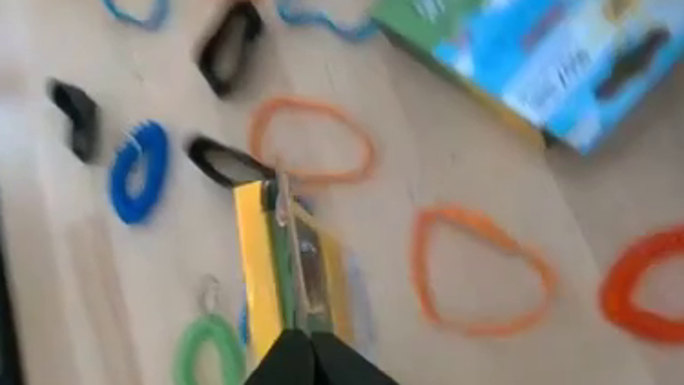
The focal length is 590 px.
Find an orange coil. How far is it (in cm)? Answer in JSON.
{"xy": [449, 214], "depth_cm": 26.9}
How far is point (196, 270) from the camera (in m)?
0.330
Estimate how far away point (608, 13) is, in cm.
22.4
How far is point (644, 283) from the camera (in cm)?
22.9
